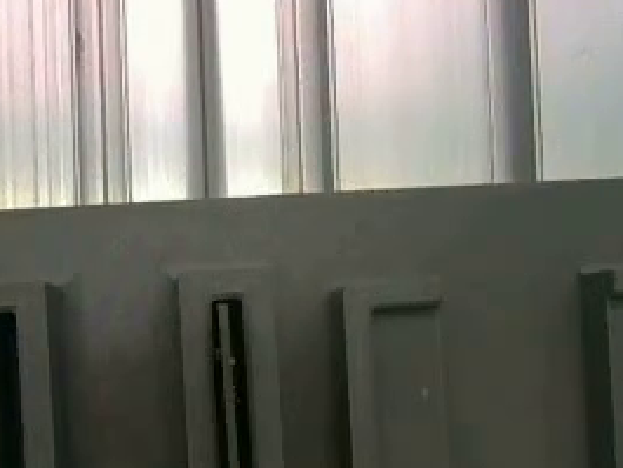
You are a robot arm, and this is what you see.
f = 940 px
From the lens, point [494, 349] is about 6.9 inches away.
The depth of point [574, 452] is 6.9 inches.
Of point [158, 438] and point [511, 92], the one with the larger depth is point [511, 92].
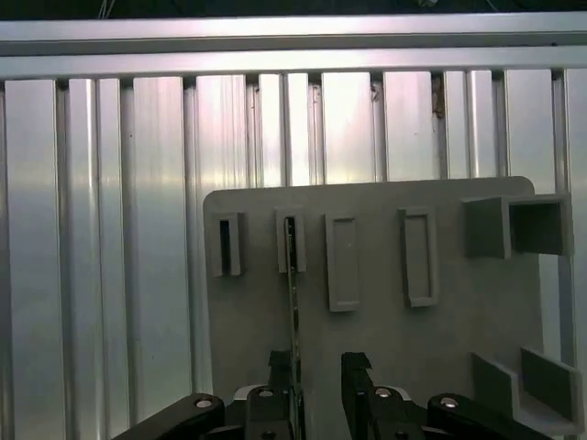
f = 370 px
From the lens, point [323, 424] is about 8.7 inches away.
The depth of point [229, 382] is 8.7 inches.
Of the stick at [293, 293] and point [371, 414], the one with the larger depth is the stick at [293, 293].
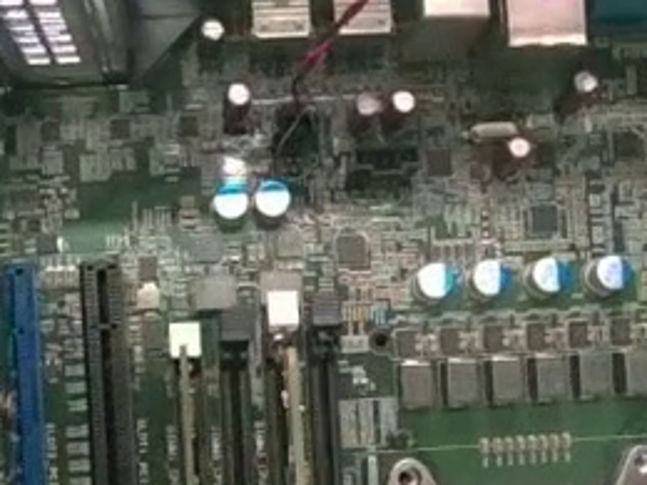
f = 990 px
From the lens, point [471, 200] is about 9.4 inches away.
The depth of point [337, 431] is 8.8 inches.
